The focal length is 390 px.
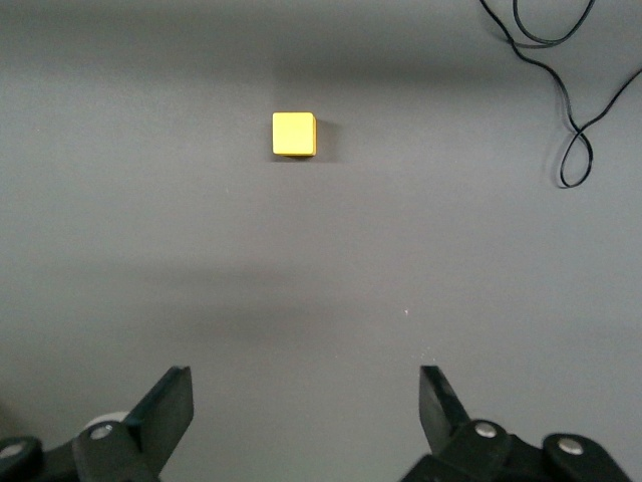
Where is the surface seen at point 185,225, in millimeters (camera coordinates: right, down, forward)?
(-202, -25, 565)

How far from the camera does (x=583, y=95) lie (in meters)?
0.499

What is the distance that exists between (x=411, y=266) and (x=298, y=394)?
26.4 cm

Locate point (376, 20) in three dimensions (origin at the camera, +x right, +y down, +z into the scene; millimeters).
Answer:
(69, -288, 500)

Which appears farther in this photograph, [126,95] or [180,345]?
[180,345]

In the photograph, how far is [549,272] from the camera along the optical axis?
1.779 ft

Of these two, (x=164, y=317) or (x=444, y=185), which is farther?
(x=164, y=317)

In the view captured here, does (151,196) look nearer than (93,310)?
Yes

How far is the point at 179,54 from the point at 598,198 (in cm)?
60.0

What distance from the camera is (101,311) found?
0.598 m

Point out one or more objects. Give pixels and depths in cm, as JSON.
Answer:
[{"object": "block", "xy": [294, 135], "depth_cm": 47.9}]

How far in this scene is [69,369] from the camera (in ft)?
2.033

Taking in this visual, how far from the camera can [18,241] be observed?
1.926 feet

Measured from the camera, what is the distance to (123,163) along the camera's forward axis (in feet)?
1.819

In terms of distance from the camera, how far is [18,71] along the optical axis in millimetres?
541

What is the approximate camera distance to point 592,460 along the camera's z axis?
0.297ft

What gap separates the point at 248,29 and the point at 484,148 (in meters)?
0.352

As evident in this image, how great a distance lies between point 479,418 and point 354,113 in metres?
0.488
